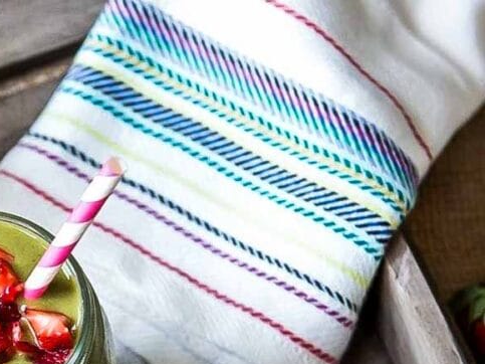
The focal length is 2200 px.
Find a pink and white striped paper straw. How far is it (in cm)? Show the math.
Pixel: (74, 227)
Edge pixels: (27, 298), (118, 159)
Size in pixels = √((118 − 27)² + (298 − 159)²) = 166 px
Physical size ≈ 4.7 cm
Distance from the camera = focal length × physical size / size in pixels = 2200 × 4.7 / 166 = 62.3 cm
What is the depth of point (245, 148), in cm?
77.3
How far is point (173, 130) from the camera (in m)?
0.781
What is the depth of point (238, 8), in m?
0.776
